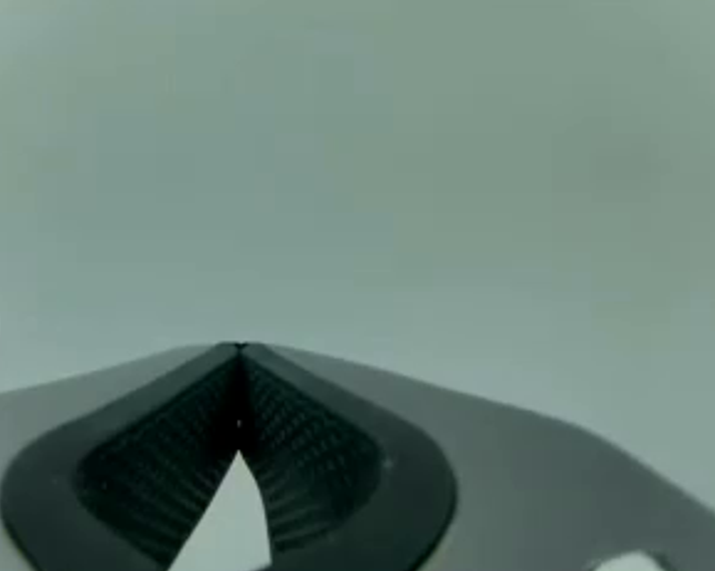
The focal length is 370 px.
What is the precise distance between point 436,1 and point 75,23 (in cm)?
39.0

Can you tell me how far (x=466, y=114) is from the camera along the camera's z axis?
0.260m

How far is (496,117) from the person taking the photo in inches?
10.21

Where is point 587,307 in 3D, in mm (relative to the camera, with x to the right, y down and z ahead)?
(158, 22, 261)

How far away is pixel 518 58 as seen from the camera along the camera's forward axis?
257 millimetres

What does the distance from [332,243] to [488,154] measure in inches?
5.05

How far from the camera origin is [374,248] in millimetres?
268

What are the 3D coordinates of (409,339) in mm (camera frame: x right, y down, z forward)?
(35, 37, 269)

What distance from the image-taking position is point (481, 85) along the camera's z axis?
0.259 m

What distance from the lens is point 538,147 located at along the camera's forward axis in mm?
258

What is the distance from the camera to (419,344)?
26.9 cm

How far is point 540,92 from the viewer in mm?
257

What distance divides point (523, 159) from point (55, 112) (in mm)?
432

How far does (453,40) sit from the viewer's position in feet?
0.848

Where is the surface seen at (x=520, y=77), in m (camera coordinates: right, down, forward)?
(0.133, -0.147, 0.258)
